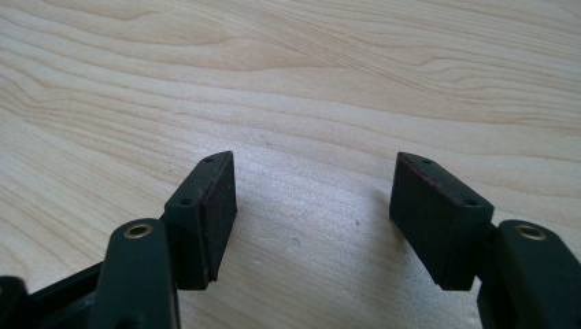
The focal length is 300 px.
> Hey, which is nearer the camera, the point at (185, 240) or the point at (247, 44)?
the point at (185, 240)
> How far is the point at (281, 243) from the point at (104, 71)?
11.7 cm
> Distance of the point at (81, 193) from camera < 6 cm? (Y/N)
N
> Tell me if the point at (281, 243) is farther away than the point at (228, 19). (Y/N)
N
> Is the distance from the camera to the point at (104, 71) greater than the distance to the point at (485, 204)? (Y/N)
Y
